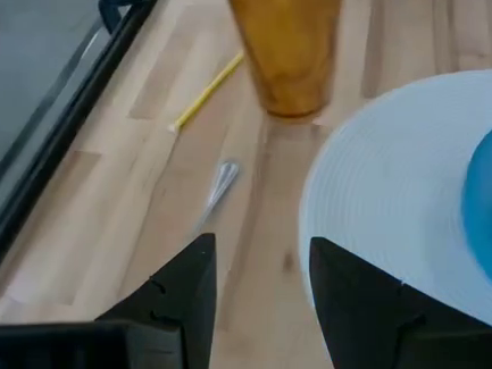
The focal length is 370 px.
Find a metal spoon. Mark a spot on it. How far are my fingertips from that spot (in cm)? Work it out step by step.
Where the fingertips would meet: pixel (267, 251), depth ≈ 11.0 cm
Metal spoon: pixel (228, 168), depth ≈ 37.5 cm
Forward = object depth − fingertip depth = 37.5 − 11.0 = 26.5 cm
Right of the fingertips ≈ -1.5 cm
Down from the fingertips ≈ -3.8 cm
Distance = √(forward² + right² + down²) = √(26.5² + (-1.5)² + (-3.8)²) = 26.8 cm
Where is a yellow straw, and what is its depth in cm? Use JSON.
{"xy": [191, 110], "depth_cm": 42.3}
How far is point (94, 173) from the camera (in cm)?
40.4
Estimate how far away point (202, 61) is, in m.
0.47
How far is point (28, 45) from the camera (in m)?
2.14
